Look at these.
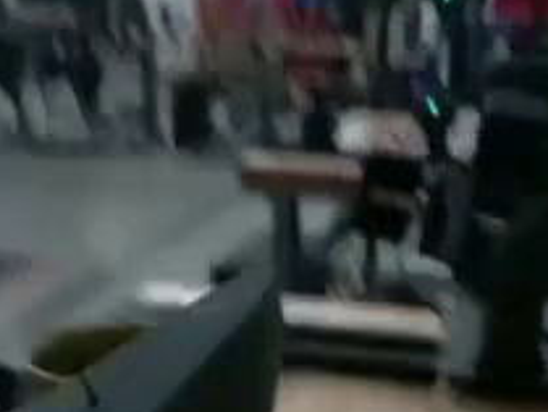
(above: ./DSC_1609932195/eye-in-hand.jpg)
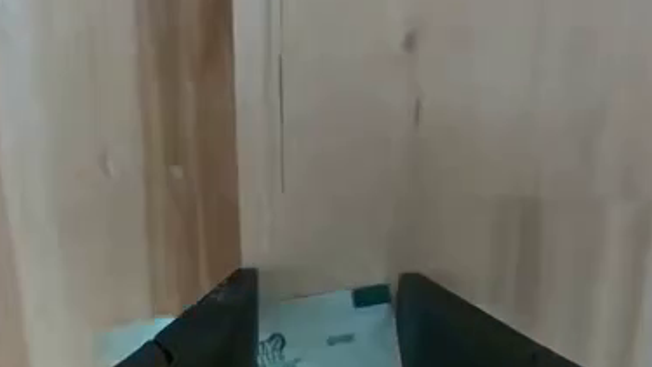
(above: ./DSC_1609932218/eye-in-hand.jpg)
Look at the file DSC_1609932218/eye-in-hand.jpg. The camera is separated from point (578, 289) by 122 mm.
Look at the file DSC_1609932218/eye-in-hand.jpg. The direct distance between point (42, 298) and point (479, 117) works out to 96 mm.
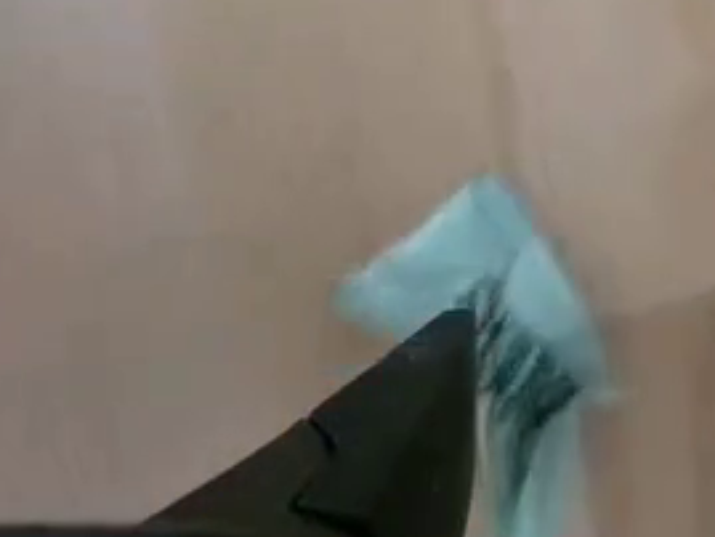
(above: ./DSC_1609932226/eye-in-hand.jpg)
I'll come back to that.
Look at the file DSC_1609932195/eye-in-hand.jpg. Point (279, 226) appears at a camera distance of 1896 mm.
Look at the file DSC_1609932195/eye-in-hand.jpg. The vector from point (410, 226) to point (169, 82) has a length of 4685 mm.
